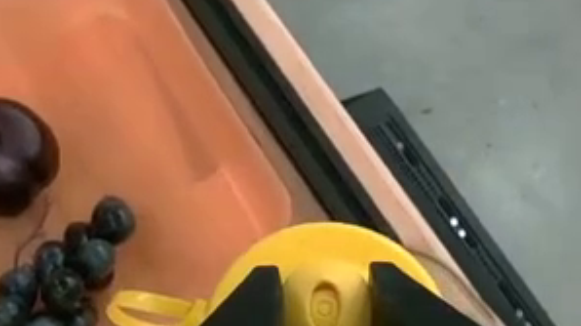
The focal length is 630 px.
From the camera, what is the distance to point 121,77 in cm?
34.8

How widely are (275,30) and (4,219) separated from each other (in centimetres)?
17.8

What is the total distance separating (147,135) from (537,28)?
126.0 centimetres

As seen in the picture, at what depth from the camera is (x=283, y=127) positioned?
0.337 m

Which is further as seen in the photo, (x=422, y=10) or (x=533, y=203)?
(x=422, y=10)

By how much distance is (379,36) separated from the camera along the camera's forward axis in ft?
4.480

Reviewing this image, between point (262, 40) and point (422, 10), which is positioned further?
point (422, 10)

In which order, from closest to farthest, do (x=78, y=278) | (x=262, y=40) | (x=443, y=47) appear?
(x=78, y=278) < (x=262, y=40) < (x=443, y=47)

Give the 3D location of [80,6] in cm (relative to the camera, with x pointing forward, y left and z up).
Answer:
(34.6, 11.4, 8.5)

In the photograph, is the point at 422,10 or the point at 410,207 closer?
the point at 410,207

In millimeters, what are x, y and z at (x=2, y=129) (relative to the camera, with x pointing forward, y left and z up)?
(284, 130, 15)

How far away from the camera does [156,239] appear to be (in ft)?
1.051

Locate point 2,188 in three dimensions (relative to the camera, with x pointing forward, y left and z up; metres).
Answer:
(0.282, 0.130, -0.011)

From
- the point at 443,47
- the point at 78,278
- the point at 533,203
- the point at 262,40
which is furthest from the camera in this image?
the point at 443,47

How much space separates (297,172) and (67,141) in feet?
0.405

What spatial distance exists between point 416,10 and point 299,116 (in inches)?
44.54

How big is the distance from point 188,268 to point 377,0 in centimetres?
117.7

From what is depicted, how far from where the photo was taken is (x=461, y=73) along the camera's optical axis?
1.351m

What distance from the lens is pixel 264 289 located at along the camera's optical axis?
93 mm

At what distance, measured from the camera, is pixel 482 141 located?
130.0cm

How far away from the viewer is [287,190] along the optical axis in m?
0.331

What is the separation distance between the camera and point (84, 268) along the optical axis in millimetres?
270

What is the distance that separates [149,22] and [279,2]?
1.060 metres
